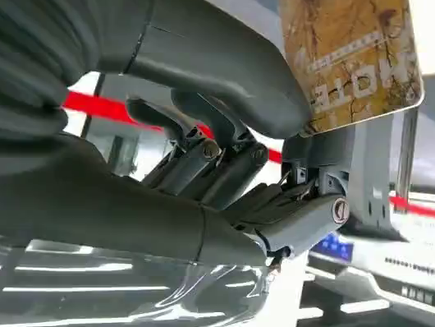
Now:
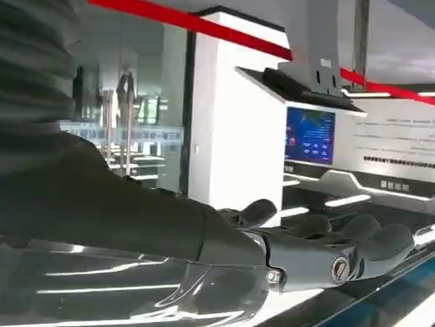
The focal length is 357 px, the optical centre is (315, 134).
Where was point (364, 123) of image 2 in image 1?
hidden
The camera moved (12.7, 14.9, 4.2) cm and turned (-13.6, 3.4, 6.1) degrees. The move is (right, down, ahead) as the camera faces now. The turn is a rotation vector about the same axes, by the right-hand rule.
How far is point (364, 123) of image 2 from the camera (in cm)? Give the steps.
Same point in image 1: hidden, so can't triangulate
Depth ~ 893.5 cm
